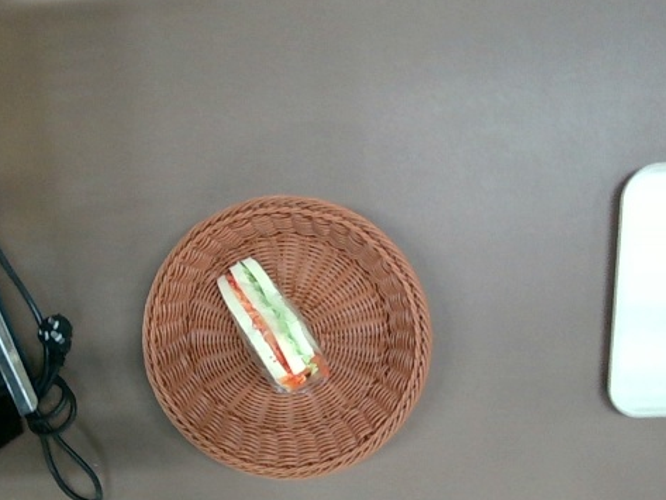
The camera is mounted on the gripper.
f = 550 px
Is the basket seen at 376,392 less than 15 centimeters in width?
A. Yes
B. No
=> B.
To bring the basket seen at 376,392 to the sandwich, should the robot move it toward the left or the right side of the image?
A. right
B. left
=> B.
